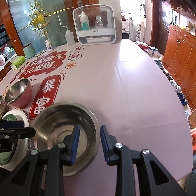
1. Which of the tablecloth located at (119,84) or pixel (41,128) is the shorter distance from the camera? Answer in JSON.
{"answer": "pixel (41,128)"}
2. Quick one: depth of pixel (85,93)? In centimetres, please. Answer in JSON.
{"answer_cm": 27.2}
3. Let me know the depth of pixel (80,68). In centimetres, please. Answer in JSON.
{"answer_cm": 36.1}
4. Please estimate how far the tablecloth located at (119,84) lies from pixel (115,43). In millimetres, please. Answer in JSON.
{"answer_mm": 437}
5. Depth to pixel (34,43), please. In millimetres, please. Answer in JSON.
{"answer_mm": 612}
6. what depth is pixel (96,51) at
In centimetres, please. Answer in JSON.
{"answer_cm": 46.6}
